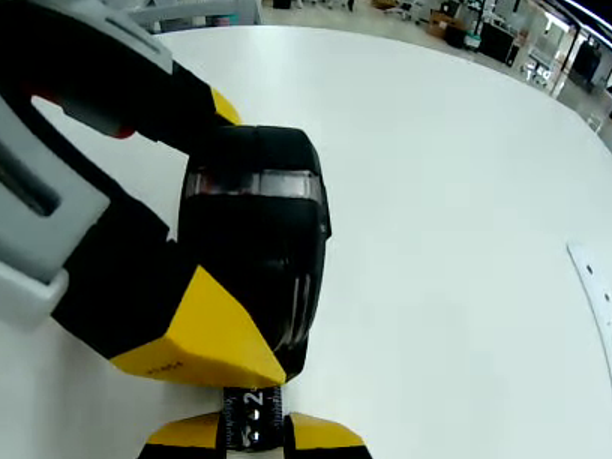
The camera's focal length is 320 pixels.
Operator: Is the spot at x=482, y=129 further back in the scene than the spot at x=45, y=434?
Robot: Yes.
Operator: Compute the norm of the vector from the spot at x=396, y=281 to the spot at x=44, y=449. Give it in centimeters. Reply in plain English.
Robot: That's roughly 20.6 centimetres.
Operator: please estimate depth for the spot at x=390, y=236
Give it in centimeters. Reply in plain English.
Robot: Somewhere near 19.1 centimetres.
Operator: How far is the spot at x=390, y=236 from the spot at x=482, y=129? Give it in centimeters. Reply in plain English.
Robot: My estimate is 23.4 centimetres.
